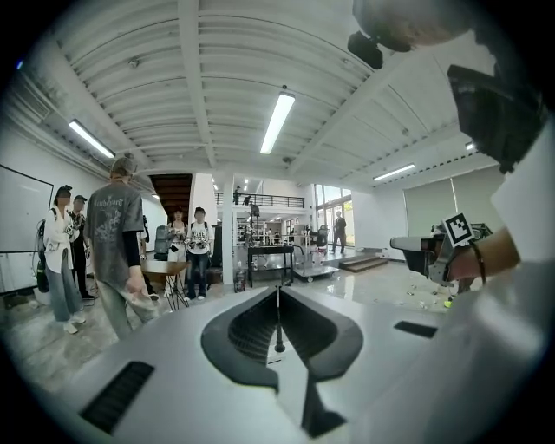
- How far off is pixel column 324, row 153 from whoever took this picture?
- Close to 262.6 centimeters.
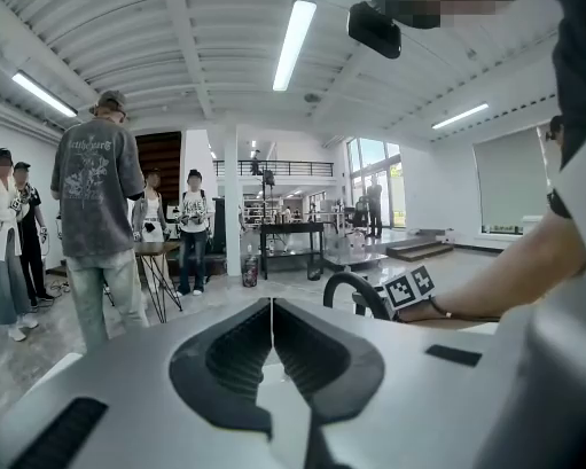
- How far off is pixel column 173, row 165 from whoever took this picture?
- Close to 318.8 centimeters.
